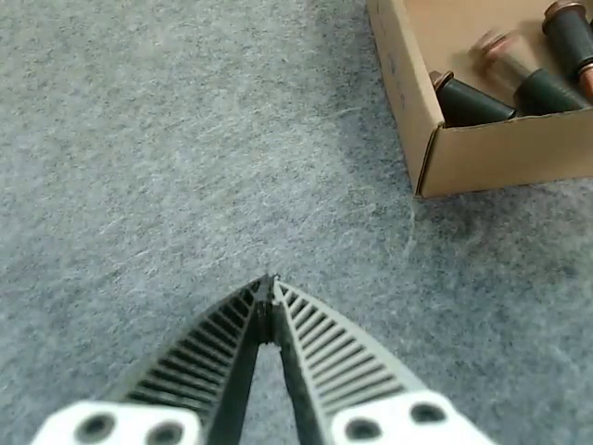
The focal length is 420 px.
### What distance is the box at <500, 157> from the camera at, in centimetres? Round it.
Depth: 17 cm.

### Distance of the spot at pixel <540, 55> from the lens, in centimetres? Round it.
Estimated at 22 cm.

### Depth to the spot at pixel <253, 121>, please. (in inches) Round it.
Its depth is about 9 in.

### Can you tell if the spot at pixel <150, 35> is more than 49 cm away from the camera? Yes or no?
No

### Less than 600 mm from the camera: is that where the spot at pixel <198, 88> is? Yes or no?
Yes

